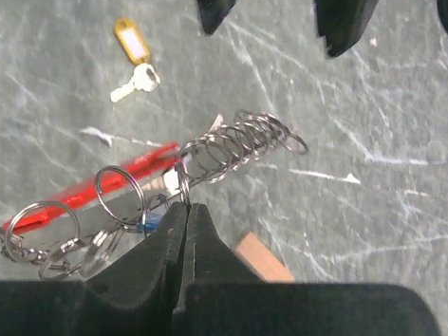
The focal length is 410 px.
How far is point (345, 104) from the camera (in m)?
0.495
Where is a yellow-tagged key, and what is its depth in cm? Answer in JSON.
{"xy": [127, 33], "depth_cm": 40.5}
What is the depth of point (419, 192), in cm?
52.6
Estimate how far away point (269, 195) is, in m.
0.451
